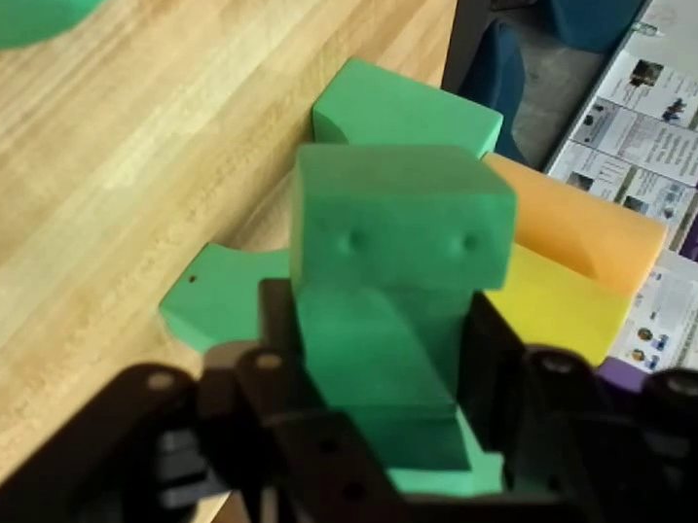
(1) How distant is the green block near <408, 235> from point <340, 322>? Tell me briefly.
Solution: About 2.3 cm apart.
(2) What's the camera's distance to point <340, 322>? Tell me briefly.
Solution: Depth: 14.9 cm.
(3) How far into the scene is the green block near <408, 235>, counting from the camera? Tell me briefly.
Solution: 14.4 cm or so.
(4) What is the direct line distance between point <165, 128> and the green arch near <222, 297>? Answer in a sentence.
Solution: The distance is about 7.9 cm.
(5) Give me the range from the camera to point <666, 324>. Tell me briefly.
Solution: Roughly 353.0 cm.
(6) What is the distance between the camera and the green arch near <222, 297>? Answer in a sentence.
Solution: The green arch near <222, 297> sits about 27.5 cm away.
